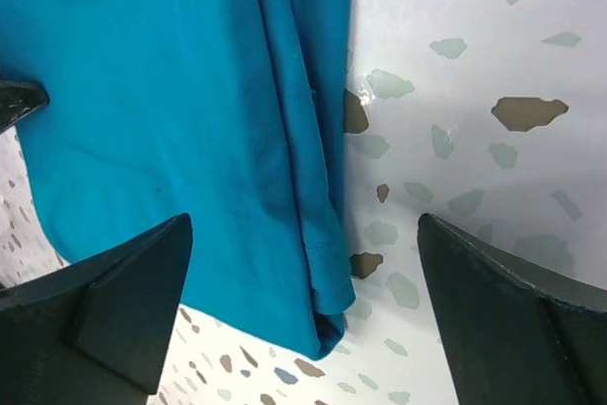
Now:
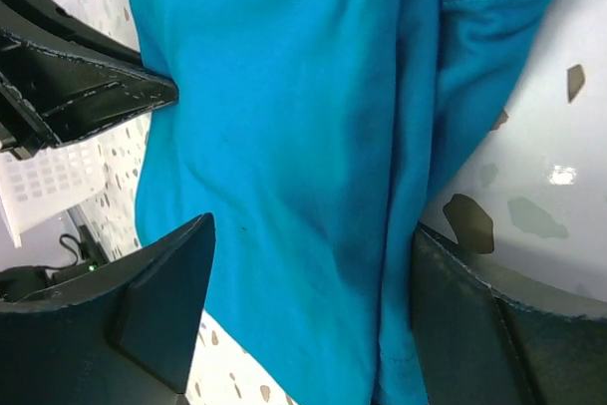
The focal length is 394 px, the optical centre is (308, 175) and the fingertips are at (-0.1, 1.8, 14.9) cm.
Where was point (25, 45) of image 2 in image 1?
out of view
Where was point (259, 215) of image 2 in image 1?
[171, 169]
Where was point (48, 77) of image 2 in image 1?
out of view
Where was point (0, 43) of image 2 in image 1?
out of view
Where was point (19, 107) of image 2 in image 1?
out of view
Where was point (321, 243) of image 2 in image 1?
[235, 169]
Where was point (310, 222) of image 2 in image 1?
[220, 154]
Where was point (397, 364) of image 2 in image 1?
[319, 252]
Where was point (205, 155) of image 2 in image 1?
[100, 133]
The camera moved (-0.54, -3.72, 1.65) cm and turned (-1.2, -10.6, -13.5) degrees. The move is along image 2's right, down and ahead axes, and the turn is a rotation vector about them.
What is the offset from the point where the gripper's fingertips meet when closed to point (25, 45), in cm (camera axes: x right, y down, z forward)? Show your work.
Same point in image 1: out of view, so can't triangulate
Estimated depth ≈ 20.1 cm
Right of the camera ≈ -14.7 cm
Down from the camera ≈ -6.8 cm
Offset = (right, down, depth) - fingertips = (-14.7, -6.8, 20.1) - (-0.1, 1.8, 14.9) = (-14.6, -8.6, 5.2) cm
Between the fingers? no
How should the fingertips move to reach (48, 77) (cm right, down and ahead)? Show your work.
Same point in image 1: out of view, so can't triangulate
Estimated depth ≈ 22.1 cm
Right of the camera ≈ -14.8 cm
Down from the camera ≈ -5.6 cm
Offset = (right, down, depth) - fingertips = (-14.8, -5.6, 22.1) - (-0.1, 1.8, 14.9) = (-14.7, -7.4, 7.2) cm
Between the fingers? no
